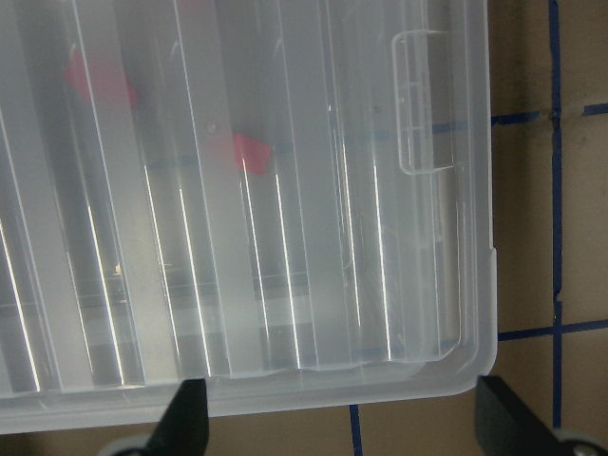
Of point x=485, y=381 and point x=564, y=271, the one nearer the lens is point x=485, y=381.
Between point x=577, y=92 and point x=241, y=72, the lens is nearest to point x=241, y=72.
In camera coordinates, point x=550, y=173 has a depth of 18.0 in.
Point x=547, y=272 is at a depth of 18.8 in.
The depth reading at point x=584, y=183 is 18.1 in.
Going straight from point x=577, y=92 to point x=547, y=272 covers 7.5 in.
